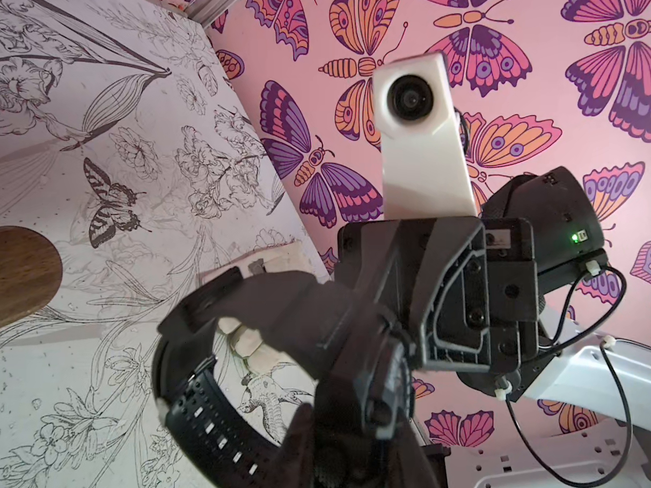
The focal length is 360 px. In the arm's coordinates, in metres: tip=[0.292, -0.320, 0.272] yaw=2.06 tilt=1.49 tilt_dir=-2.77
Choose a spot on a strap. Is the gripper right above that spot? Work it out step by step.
Strap: at (211, 408)
Spot straight below the gripper: (202, 483)
Gap right in the image ≈ -0.008 m, ignoring height (the point only appears right of the landing spot because of the viewpoint)
Gap up in the image ≈ 0.018 m
Image right, in the arm's axes = (cos(yaw), sin(yaw)) = (cos(2.06), sin(2.06)) = (-0.470, 0.883)
Image up, in the arm's axes = (-sin(yaw), cos(yaw)) = (-0.883, -0.470)
Move = gap right × image right + gap up × image up = -0.008 × (-0.470, 0.883) + 0.018 × (-0.883, -0.470) = (-0.012, -0.016) m
Goal = tip + move = (0.292, -0.320) + (-0.012, -0.016) = (0.280, -0.336) m
Length of the move = √((-0.012)² + (-0.016)²) = 0.02000 m
Lined up (within 0.02 m)? 0.02000 ≥ 0.02, so no
